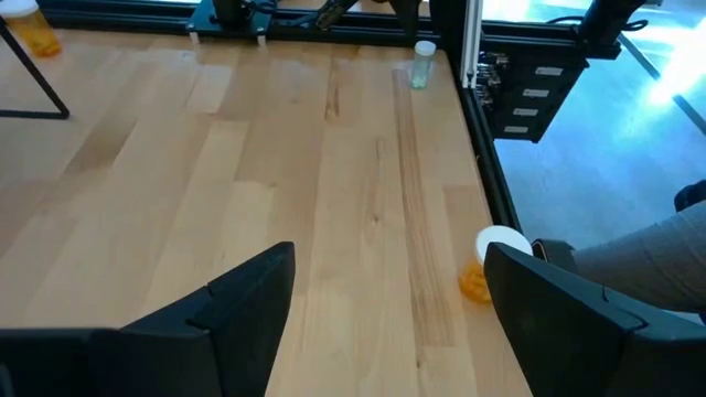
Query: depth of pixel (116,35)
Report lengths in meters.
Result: 0.569 m
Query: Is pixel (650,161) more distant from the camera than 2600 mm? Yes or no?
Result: no
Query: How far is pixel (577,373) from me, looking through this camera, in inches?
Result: 2.6 in
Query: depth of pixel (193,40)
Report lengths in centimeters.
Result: 56.1 cm
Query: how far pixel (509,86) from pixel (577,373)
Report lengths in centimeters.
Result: 65.9 cm
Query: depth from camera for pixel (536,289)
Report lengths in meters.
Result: 0.079 m
